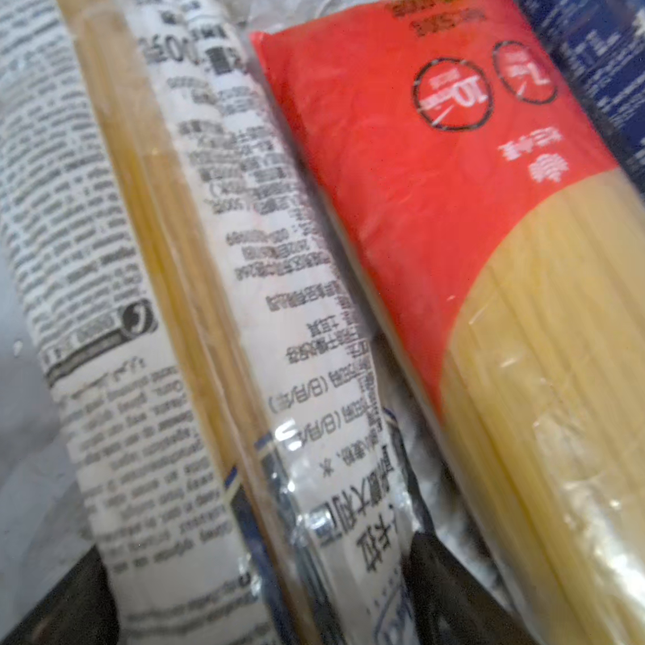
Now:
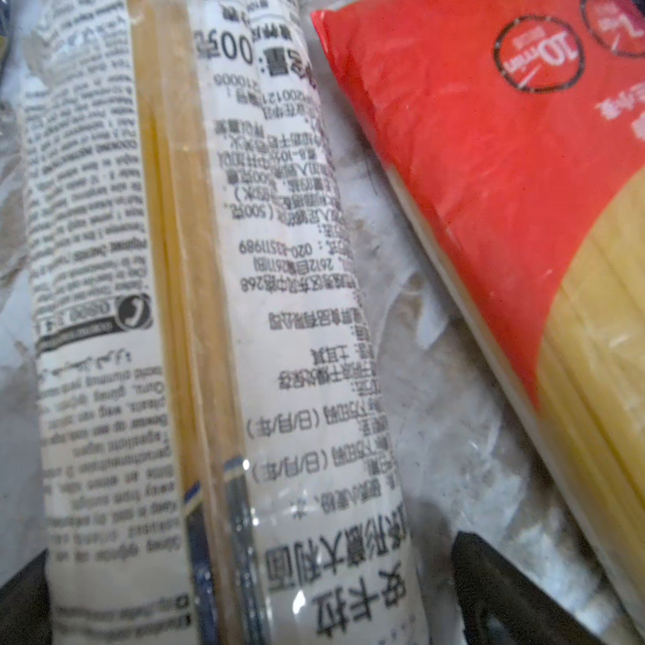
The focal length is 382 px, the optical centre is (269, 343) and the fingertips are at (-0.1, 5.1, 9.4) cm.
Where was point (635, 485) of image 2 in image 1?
[518, 494]
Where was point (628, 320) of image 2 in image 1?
[516, 345]
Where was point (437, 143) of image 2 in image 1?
[360, 171]
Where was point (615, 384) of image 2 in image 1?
[503, 402]
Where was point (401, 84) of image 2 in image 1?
[330, 112]
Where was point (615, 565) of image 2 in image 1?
[504, 564]
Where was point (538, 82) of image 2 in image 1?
[450, 120]
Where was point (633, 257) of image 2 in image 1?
[523, 287]
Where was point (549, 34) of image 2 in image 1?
[463, 77]
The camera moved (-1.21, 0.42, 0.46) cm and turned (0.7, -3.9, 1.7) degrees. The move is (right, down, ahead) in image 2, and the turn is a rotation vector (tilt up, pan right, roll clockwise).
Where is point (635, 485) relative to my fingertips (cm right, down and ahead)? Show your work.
Match in image 1: (518, 494)
Lens distortion: small
Without the rotation = (518, 494) rotated by (-0.7, 3.9, -1.7) degrees = (563, 499)
Shift in x = 563 - 635 = -72 px
Pixels from centre = 563 - 269 = 294 px
Depth = (focal length · move right - pixels from centre · move ahead) / shift = (382 · (-1.21) - 294 · 0.46) / (-72) = (-462.22 - 135.24) / (-72) = -597.46 / (-72) = 8.3 cm
Right of the camera ≈ 8.0 cm
Down from the camera ≈ 2.9 cm
From the fingertips = (right, down, depth) - fingertips = (8.0, 2.9, 8.3) - (-0.1, 5.1, 9.4) = (8.1, -2.2, -1.1) cm
Between the fingers? no
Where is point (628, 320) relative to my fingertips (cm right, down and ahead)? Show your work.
Match in image 1: (516, 345)
Lens distortion: small
Without the rotation = (516, 345) rotated by (-0.7, 3.9, -1.7) degrees = (555, 342)
Shift in x = 555 - 628 = -73 px
Pixels from centre = 555 - 269 = 286 px
Depth = (focal length · move right - pixels from centre · move ahead) / shift = (382 · (-1.21) - 286 · 0.46) / (-73) = (-462.22 - 131.56) / (-73) = -593.78 / (-73) = 8.1 cm
Right of the camera = (x - centre x) · depth / focal length = (628 - 269) · 8.1 / 382 = 7.6 cm
Down from the camera = (y - centre y) · depth / focal length = (320 - 343) · 8.1 / 382 = -0.5 cm
From the fingertips = (right, down, depth) - fingertips = (7.6, -0.5, 8.1) - (-0.1, 5.1, 9.4) = (7.7, -5.6, -1.3) cm
Between the fingers? no
